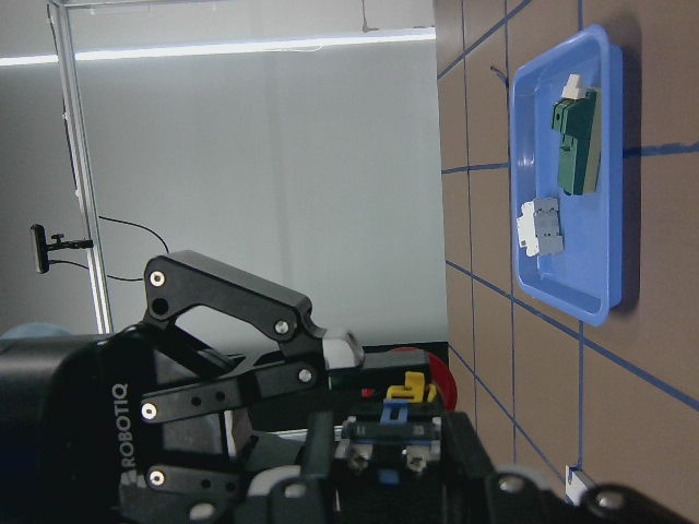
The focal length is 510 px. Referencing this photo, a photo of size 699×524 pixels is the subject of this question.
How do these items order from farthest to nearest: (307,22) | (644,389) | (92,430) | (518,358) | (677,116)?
(307,22) > (518,358) > (644,389) > (677,116) > (92,430)

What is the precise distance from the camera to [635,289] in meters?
0.553

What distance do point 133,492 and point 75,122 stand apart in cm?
129.4

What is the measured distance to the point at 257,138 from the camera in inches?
93.12

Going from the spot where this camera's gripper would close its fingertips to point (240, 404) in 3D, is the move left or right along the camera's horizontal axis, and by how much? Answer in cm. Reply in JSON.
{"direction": "left", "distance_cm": 5.2}

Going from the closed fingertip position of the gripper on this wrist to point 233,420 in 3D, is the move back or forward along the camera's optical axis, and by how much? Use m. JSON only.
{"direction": "forward", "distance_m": 0.028}

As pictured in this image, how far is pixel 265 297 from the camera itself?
183 millimetres

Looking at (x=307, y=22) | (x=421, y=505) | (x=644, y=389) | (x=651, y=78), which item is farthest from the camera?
(x=307, y=22)

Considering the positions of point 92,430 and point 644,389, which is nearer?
point 92,430

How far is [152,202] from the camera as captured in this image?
2404 millimetres

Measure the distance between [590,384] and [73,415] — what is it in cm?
64.7

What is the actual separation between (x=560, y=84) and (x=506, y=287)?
1.276 ft

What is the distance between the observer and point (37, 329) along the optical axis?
352 millimetres

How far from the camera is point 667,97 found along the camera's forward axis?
47.8 centimetres

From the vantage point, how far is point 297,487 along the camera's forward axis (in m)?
0.112

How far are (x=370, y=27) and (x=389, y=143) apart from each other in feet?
1.703

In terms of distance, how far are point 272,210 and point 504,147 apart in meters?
1.650

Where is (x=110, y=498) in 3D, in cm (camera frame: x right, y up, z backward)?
(-9.1, -8.9, -19.1)

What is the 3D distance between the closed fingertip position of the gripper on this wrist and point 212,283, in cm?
8.2

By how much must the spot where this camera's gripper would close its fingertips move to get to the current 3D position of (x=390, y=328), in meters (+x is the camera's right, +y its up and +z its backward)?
(0.180, -0.269, -2.355)

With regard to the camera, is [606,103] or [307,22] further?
[307,22]

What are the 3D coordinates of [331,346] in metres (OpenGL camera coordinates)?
(-0.007, -0.031, -0.185)

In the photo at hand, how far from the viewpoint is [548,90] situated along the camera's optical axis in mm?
709

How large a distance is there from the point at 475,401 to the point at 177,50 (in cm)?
199.7

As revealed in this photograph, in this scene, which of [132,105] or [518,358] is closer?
[518,358]

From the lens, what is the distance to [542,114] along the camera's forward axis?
735 millimetres

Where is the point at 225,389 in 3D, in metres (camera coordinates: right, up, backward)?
(-0.045, -0.045, -0.182)
